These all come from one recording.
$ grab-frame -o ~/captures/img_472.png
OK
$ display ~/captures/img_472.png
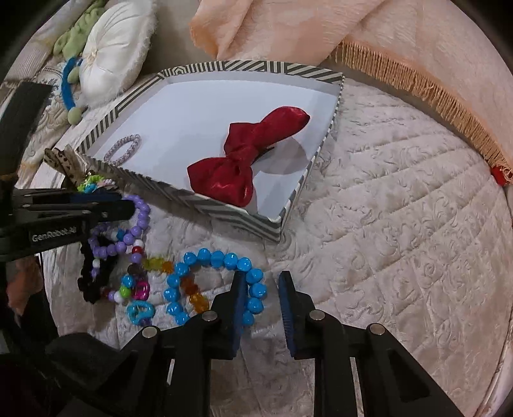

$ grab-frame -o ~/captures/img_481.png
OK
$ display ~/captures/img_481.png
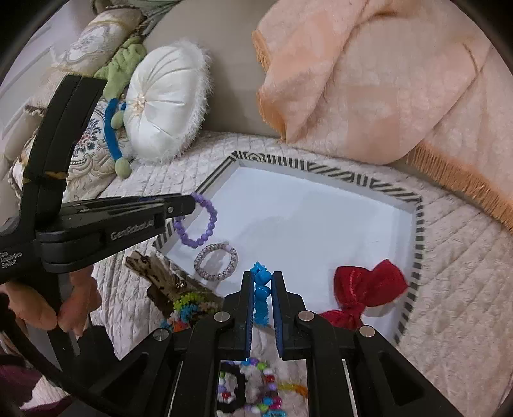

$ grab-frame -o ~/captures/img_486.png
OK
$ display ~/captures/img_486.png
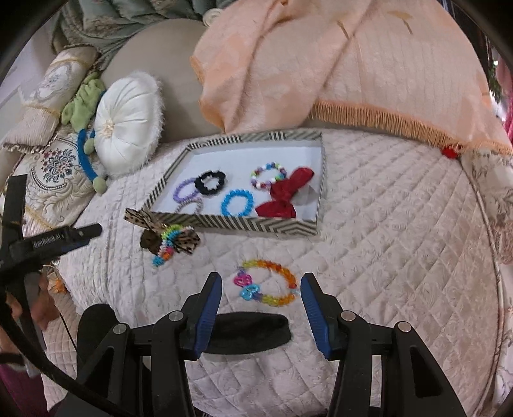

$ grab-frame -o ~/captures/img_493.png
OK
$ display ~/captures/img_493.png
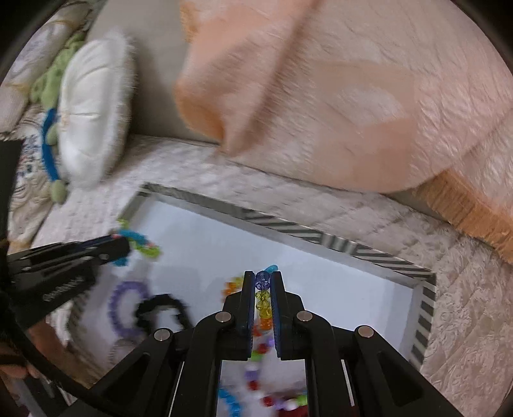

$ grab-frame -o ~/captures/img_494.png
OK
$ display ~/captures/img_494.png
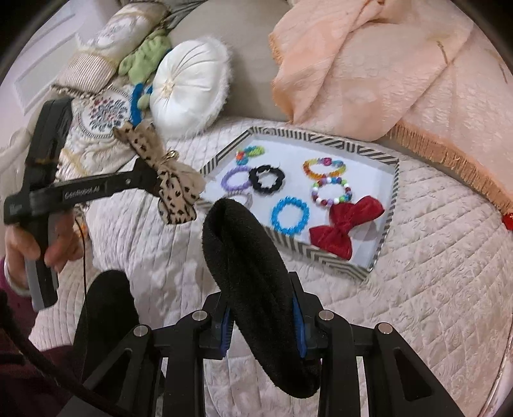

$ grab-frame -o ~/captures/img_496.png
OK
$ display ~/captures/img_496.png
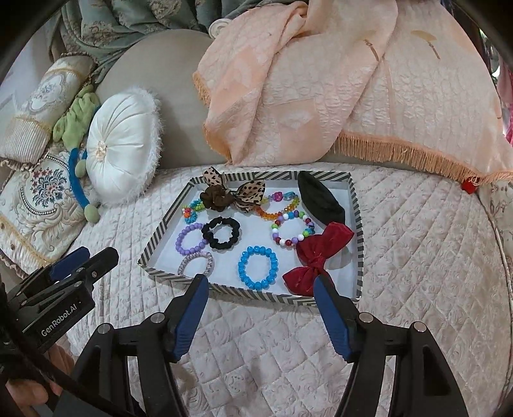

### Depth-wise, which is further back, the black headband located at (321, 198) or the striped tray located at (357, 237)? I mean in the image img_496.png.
black headband

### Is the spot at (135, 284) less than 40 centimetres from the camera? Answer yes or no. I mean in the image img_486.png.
Yes.

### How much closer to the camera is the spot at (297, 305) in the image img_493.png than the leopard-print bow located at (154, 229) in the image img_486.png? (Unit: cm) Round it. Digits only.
21

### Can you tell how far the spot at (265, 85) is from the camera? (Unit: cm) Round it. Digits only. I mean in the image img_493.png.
16

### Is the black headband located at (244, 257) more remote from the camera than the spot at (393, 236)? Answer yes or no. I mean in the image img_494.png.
No.

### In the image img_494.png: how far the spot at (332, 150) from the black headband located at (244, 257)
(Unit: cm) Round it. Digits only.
33

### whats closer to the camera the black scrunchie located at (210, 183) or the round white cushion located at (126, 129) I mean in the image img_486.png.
black scrunchie

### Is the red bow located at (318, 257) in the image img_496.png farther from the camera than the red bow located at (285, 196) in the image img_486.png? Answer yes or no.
No.

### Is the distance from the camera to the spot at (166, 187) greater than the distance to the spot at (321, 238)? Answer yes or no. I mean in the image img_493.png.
Yes.

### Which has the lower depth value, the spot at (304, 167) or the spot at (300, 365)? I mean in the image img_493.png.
spot at (300, 365)

